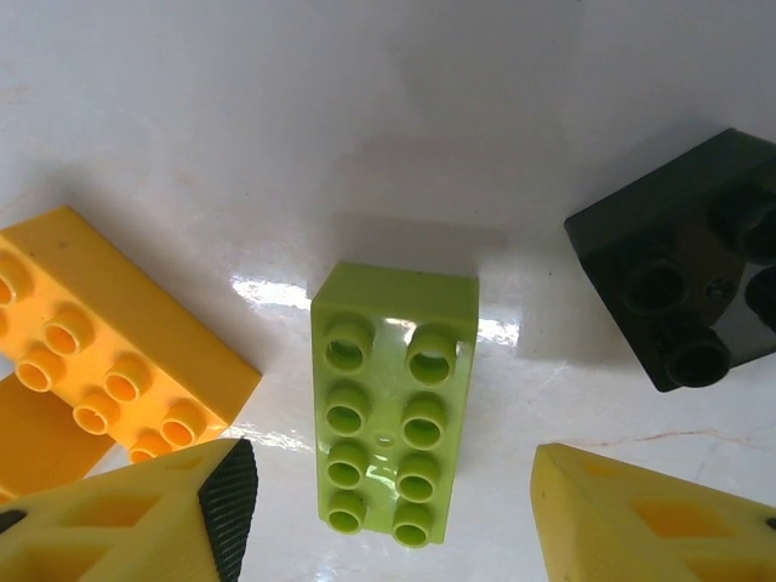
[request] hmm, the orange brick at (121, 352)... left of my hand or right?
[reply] left
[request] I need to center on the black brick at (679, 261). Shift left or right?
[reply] right
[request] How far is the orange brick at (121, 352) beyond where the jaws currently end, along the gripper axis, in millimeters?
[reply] 18
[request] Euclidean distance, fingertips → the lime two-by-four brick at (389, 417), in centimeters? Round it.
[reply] 1
